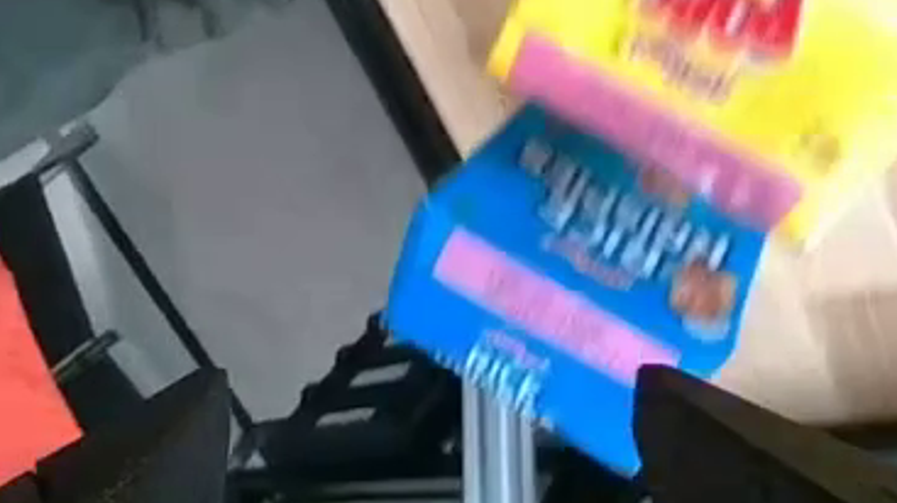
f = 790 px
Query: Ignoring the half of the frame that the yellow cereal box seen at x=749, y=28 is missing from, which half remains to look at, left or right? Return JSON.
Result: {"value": "right"}
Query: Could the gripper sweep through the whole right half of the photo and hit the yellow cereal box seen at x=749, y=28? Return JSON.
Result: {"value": "yes"}
